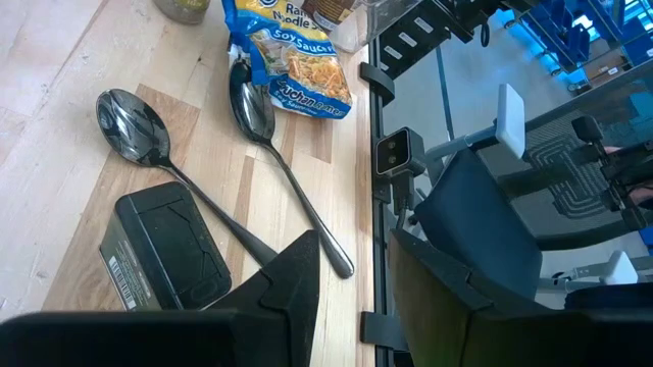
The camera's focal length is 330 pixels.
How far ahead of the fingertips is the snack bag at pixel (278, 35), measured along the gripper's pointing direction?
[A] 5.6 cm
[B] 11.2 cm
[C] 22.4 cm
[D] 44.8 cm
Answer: C
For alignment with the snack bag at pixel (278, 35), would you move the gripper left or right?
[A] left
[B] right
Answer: A
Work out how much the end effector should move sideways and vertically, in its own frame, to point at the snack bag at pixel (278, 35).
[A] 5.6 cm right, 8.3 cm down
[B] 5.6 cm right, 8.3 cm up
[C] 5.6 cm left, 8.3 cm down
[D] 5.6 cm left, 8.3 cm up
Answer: D
